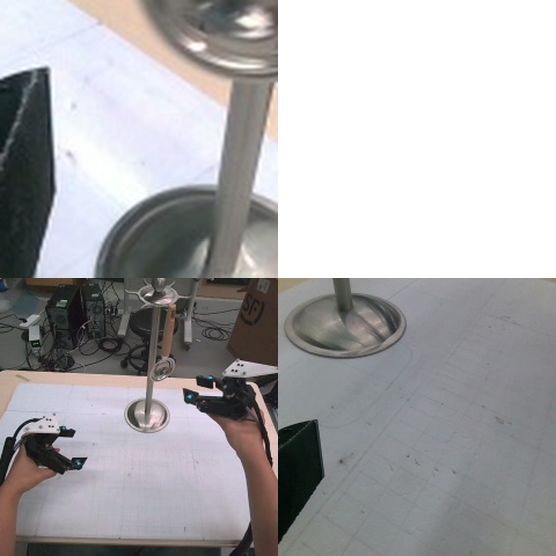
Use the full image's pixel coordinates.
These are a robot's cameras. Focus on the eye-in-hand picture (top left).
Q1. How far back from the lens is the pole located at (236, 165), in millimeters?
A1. 308 mm

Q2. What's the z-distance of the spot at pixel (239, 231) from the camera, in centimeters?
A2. 34.7 cm

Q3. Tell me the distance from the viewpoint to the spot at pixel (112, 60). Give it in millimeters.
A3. 537 mm

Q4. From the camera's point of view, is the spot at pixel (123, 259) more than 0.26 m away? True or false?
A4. true

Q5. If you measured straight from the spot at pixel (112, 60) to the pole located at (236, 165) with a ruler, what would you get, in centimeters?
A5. 25.4 cm

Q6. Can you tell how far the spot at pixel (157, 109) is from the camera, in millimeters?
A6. 493 mm

